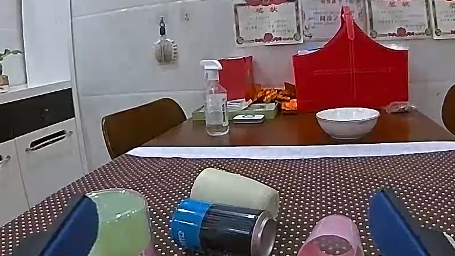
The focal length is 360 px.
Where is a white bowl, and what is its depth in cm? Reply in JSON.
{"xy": [347, 123], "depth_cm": 84.1}
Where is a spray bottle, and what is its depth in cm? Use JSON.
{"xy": [215, 100], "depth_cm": 103.8}
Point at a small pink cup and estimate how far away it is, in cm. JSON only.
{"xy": [329, 252], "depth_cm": 33.1}
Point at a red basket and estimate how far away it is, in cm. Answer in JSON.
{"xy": [351, 79], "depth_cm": 120.3}
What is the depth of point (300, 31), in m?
1.421
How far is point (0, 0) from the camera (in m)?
1.569
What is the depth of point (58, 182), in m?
1.534
